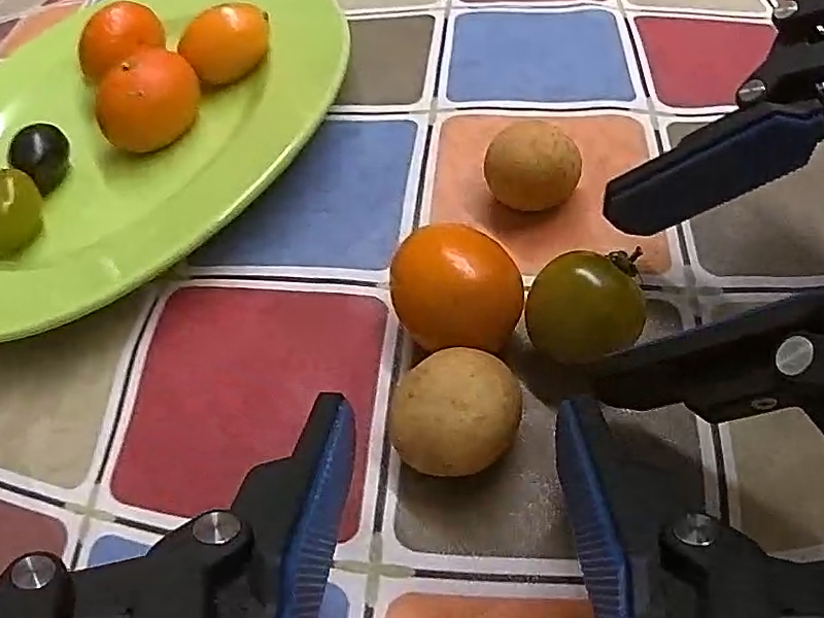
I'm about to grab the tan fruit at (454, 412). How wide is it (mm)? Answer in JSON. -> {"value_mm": 27}
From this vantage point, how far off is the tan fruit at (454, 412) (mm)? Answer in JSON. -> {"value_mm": 122}
